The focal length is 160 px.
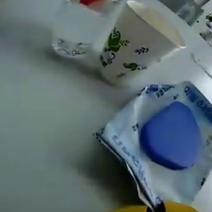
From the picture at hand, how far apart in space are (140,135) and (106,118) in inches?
1.38

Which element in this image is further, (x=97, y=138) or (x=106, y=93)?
(x=106, y=93)

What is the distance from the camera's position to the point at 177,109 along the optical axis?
177 mm

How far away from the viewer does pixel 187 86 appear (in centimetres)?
20.9

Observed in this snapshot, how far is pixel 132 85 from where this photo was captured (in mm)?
190

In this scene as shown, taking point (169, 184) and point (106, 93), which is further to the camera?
point (106, 93)

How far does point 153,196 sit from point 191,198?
0.165 feet

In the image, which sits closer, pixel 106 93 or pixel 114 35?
pixel 114 35

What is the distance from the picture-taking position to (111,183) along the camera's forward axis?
4.45 inches

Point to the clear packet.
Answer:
(162, 141)

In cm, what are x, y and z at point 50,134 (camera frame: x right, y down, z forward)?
(-4.5, 2.0, 11.7)

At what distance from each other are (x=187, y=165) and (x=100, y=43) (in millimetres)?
192

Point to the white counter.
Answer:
[3, 141]

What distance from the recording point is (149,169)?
0.406ft

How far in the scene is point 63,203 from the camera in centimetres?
9.1

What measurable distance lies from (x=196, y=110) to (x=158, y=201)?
0.14 meters

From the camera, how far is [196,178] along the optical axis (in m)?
0.13

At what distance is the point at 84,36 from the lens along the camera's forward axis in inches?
5.90

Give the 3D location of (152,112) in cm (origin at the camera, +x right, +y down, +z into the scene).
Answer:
(5.1, 0.7, 16.5)
